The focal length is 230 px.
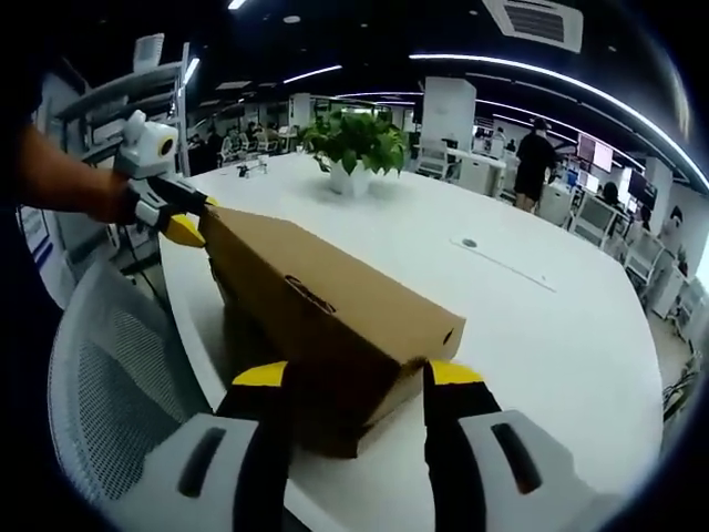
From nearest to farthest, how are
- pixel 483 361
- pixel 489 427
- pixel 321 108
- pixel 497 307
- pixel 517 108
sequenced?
pixel 489 427 → pixel 483 361 → pixel 497 307 → pixel 517 108 → pixel 321 108

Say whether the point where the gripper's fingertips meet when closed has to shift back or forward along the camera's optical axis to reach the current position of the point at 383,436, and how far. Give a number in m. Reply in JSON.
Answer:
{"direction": "forward", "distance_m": 0.059}

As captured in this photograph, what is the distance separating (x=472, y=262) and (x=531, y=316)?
0.596 feet

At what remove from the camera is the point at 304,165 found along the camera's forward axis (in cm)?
129.4

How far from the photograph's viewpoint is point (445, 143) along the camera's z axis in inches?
113.37

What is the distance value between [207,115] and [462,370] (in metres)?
7.763

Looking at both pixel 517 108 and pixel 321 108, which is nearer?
pixel 517 108

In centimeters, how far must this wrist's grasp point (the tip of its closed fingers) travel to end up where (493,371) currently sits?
22.3

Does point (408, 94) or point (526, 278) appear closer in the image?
point (526, 278)

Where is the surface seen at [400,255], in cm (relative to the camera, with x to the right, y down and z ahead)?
(9.2, -1.4, 47.2)

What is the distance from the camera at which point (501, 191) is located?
8.575 ft

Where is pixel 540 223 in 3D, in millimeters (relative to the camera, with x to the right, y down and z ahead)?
(759, -160, 729)

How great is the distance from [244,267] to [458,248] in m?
0.478

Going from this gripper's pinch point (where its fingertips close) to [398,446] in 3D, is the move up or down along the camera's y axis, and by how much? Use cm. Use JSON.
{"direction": "down", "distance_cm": 12.7}

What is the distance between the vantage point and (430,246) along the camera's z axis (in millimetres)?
511

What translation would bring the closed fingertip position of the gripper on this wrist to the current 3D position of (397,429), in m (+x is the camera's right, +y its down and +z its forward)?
(0.032, 0.117, 0.065)

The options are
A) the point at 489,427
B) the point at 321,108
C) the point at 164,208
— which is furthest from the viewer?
the point at 321,108

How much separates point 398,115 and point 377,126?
5959mm

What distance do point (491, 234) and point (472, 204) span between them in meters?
0.270

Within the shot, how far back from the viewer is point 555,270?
0.441 m

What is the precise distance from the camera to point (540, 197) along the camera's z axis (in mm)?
2059

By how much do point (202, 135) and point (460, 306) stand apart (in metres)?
7.551

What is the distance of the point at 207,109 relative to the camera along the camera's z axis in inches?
185.48

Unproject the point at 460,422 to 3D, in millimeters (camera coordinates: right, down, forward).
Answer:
(33, 50, 55)

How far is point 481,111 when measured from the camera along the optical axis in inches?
183.45

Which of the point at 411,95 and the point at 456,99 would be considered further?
the point at 411,95

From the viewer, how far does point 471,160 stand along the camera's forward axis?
8.658ft
